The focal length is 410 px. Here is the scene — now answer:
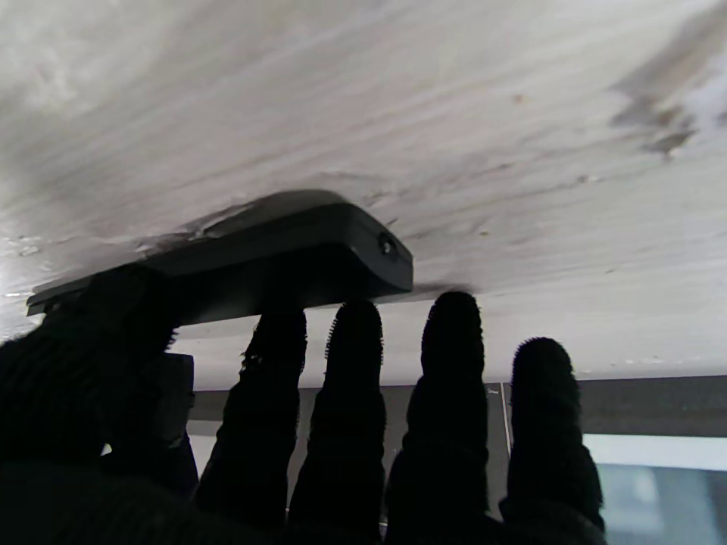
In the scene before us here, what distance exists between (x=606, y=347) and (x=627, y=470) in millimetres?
236

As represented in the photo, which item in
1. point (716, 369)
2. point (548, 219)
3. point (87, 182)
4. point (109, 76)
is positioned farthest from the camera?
point (716, 369)

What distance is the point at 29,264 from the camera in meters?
0.12

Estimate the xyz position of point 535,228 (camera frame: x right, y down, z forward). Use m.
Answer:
(0.042, -0.011, 0.108)

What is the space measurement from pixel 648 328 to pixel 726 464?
11.49 inches

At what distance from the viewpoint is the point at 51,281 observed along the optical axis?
134 mm

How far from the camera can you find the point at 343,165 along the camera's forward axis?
7.9 cm

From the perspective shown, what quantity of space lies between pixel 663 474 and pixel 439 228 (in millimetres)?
453

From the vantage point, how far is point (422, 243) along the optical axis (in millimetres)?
115

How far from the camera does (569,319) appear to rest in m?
0.20

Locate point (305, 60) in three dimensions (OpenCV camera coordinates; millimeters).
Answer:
(-8, -29, 56)

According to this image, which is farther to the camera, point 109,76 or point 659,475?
point 659,475

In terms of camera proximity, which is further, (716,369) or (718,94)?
(716,369)

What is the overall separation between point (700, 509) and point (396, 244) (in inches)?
18.65

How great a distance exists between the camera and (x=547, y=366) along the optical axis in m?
0.12

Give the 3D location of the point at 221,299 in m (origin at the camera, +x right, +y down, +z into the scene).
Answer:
(-0.038, 0.007, 0.105)

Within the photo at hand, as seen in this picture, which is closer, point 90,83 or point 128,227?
point 90,83

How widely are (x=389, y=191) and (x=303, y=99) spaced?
0.095 feet

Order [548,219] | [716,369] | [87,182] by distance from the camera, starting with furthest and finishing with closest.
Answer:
[716,369], [548,219], [87,182]

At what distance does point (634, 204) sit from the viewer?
3.89 inches

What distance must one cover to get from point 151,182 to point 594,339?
0.790 feet

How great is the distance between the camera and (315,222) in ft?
0.27

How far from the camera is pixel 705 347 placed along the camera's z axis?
0.887ft
